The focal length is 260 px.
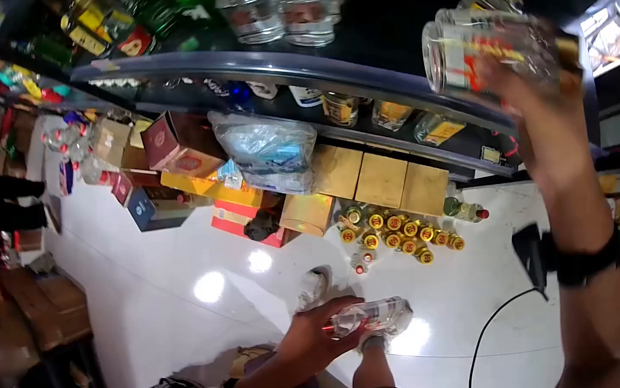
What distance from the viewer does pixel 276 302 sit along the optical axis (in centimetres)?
105.5

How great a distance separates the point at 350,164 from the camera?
73.9 centimetres

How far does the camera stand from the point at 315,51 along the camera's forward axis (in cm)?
33.3

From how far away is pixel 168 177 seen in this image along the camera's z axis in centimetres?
84.9

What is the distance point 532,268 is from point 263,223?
2.580 feet

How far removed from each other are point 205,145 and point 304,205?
0.37m

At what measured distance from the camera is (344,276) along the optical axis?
1.02 metres

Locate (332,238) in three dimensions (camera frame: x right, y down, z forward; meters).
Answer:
(0.086, 0.170, 1.006)

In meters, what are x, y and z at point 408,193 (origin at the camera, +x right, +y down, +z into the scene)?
(0.275, -0.001, 0.705)

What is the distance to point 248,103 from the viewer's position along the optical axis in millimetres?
647

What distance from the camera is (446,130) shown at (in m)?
0.44

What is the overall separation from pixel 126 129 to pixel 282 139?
775 mm

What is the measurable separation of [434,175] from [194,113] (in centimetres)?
70.4

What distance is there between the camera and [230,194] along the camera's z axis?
2.678 feet

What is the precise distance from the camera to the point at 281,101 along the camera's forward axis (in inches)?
24.84

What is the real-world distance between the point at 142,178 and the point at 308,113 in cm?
76.2

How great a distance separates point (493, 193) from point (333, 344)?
0.98 metres

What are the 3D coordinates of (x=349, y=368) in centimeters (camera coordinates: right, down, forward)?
(14.5, 72.7, 91.1)
